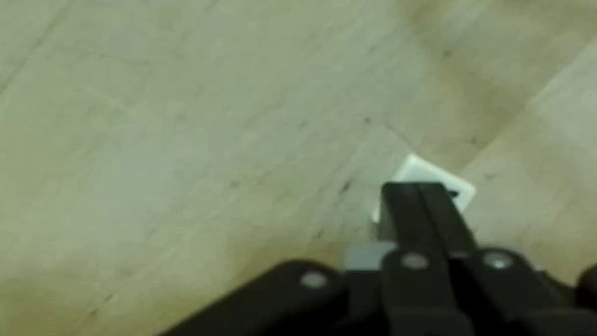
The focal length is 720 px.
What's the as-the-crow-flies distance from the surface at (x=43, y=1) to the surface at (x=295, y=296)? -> 86 millimeters
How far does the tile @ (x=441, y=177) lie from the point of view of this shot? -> 174 millimeters
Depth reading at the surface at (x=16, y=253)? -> 172 millimeters
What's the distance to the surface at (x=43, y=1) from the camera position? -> 152 millimeters
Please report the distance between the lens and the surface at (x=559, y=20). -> 164 millimeters
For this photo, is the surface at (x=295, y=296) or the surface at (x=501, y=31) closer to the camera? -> the surface at (x=295, y=296)
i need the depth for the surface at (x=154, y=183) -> 169 millimeters
